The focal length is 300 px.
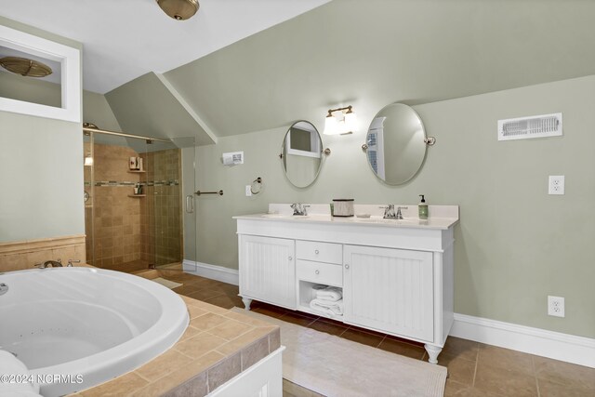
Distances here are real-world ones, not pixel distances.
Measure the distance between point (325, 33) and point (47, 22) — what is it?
2.13 m

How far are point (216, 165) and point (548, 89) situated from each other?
3.22 m

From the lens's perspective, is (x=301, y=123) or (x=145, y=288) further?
(x=301, y=123)

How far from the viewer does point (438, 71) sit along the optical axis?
2092 millimetres

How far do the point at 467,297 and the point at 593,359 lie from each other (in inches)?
27.6

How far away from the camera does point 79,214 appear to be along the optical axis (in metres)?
2.55

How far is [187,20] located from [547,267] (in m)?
3.03

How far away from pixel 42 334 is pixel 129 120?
3.03 meters

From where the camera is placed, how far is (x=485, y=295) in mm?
2102

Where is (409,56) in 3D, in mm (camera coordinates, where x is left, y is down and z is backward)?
(-795, -1010, -2111)

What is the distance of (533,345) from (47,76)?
472 centimetres

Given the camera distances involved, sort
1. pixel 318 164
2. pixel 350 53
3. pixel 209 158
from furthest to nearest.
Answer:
1. pixel 209 158
2. pixel 318 164
3. pixel 350 53

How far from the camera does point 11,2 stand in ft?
6.68

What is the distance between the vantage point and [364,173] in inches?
102

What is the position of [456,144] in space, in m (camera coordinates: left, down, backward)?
(-1.16, -0.39, -2.17)

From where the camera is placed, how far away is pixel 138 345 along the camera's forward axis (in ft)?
3.21

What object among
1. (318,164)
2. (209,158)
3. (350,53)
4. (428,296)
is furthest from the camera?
(209,158)

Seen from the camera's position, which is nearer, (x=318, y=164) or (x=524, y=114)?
(x=524, y=114)

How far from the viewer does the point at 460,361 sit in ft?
6.13

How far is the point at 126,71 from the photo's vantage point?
124 inches

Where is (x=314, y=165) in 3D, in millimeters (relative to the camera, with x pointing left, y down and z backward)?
(-167, -316, -2885)

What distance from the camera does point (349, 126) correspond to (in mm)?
2578

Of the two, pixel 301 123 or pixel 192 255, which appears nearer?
pixel 301 123
